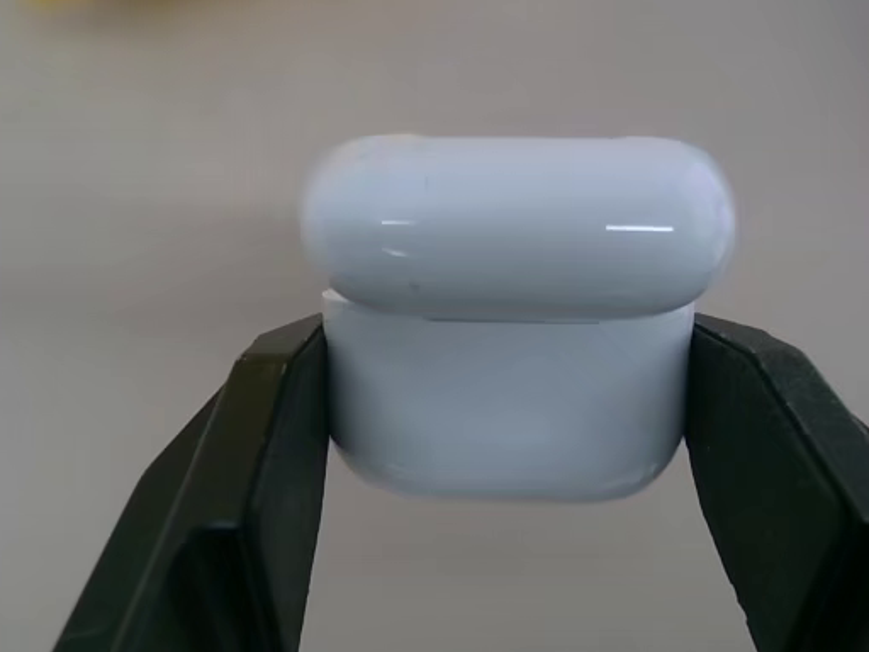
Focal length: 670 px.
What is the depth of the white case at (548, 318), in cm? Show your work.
Physical size ≈ 4.8 cm
Opposite edges: (322, 317), (692, 319)
Size in the image = √((692 - 322)² + (319 - 317)²) = 370 px
Depth = focal length × physical size / size in the image = 670 × 4.8 / 370 = 8.7 cm
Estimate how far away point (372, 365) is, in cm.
8.9
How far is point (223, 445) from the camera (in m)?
0.07
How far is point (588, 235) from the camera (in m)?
0.07
